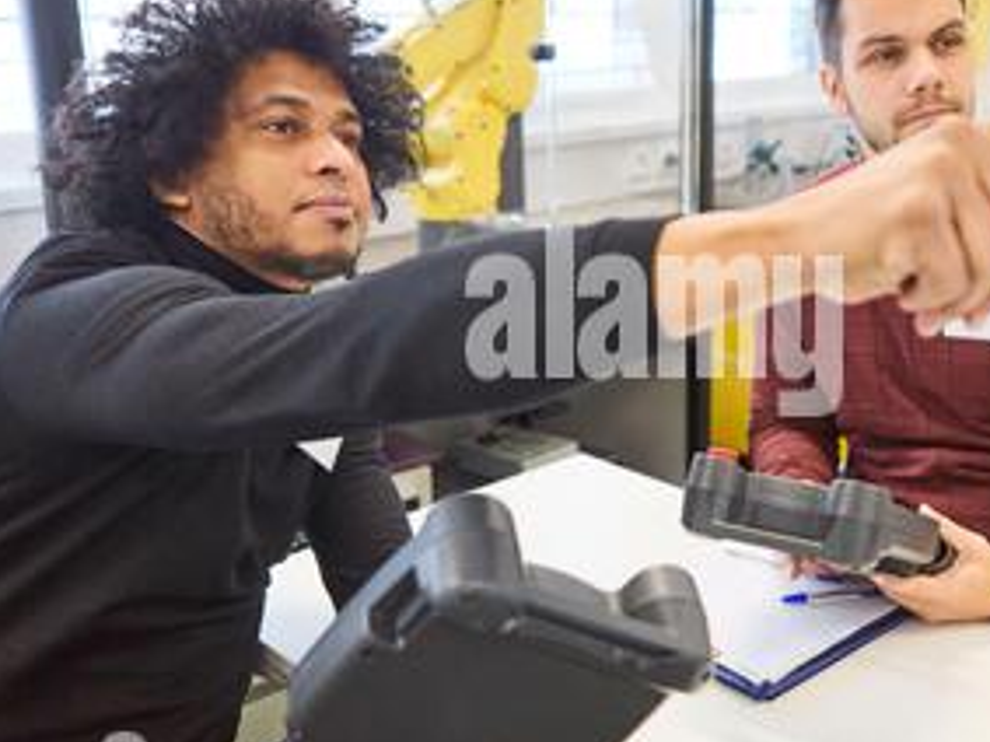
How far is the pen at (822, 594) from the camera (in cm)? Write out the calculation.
Opposite edges: (780, 600), (872, 589)
Real span parallel to the image plane: about 10.0 cm
Span in the image = sqrt((872 - 780)^2 + (600 - 589)^2) = 93 px
Focal length: about 1180 px
Distance = focal length * real span / span in the image = 1180 * 10.0 / 93 = 126.9 cm
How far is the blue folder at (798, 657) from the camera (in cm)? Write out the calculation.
Opposite edges: (725, 687), (874, 600)
Real span parallel to the image plane: about 16.6 cm
Span in the image = sqrt((874 - 725)^2 + (687 - 600)^2) = 173 px
Distance = focal length * real span / span in the image = 1180 * 16.6 / 173 = 113.2 cm
